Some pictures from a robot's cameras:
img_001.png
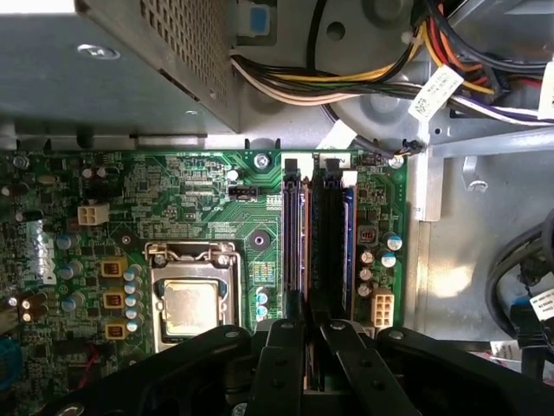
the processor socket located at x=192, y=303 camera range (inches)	8
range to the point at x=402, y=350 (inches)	4
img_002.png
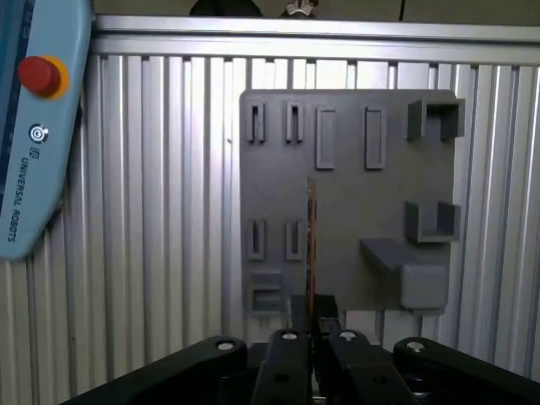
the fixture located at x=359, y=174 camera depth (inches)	15
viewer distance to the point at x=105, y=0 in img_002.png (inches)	45
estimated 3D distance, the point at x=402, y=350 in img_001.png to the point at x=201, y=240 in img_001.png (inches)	5
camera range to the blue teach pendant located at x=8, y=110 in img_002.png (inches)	14
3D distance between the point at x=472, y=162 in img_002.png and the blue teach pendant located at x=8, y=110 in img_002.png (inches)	17
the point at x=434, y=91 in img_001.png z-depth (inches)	6
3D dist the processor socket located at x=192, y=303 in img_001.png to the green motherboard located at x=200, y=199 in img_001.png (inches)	2
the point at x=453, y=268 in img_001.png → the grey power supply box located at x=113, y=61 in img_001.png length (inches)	8
